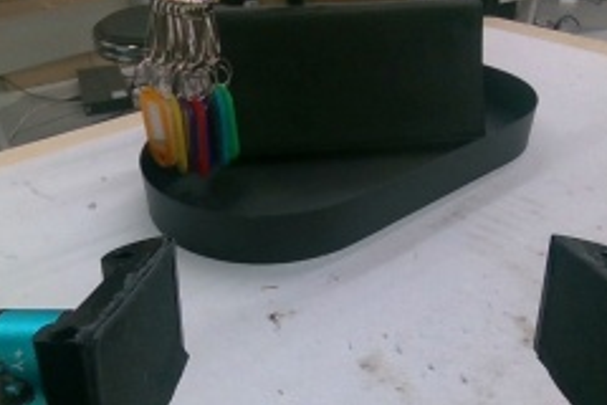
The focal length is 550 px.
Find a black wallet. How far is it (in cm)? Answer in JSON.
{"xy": [357, 72], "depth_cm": 36.5}
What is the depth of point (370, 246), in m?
0.30
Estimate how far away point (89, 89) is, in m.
2.08
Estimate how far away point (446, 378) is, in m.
0.22
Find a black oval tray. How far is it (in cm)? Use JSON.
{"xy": [226, 221], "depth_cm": 27.1}
